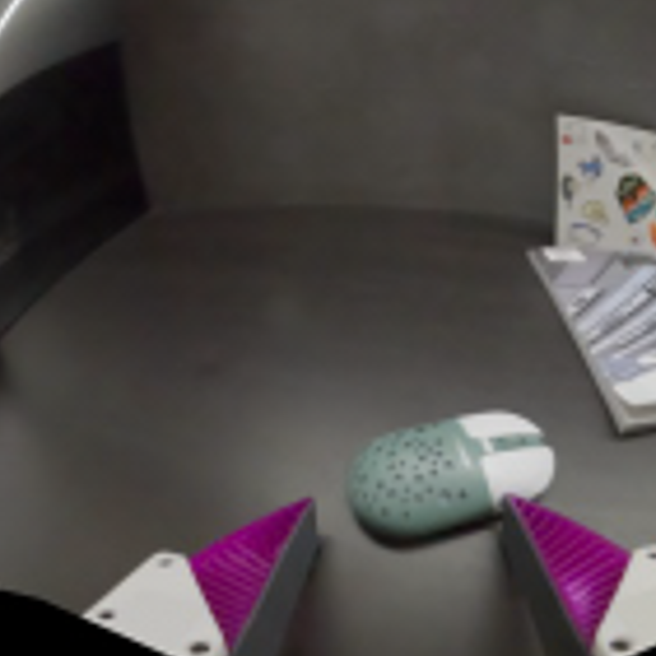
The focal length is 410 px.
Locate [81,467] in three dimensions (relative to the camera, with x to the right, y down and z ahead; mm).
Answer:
(-187, 96, 244)

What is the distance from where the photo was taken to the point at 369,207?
54.6 centimetres

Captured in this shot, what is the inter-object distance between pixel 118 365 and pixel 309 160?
372 mm

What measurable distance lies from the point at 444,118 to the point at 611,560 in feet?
1.574

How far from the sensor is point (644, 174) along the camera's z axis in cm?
32.5

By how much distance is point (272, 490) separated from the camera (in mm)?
216

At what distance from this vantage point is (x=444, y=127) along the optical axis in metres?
0.438

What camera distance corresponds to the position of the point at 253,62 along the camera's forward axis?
1.582 feet

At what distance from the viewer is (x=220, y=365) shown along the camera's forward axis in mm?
315

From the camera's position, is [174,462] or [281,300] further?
[281,300]

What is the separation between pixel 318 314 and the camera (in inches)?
13.80

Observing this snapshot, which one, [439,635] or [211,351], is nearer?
[439,635]

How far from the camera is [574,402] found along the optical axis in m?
0.228

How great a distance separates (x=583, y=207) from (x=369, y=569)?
403 millimetres

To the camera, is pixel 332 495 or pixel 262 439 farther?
pixel 262 439

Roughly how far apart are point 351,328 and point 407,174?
271mm

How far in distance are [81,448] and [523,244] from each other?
1.551ft

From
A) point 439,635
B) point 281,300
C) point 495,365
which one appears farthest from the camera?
point 281,300

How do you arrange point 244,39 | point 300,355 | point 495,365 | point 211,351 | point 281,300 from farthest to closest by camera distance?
point 244,39, point 281,300, point 211,351, point 300,355, point 495,365

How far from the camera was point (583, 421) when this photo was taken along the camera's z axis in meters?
0.214

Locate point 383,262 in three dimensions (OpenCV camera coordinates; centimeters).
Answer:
(5.6, -6.7, 41.0)

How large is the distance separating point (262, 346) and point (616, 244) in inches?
15.18

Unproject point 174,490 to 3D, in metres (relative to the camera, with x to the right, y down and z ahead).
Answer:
(-0.098, 0.096, 0.223)
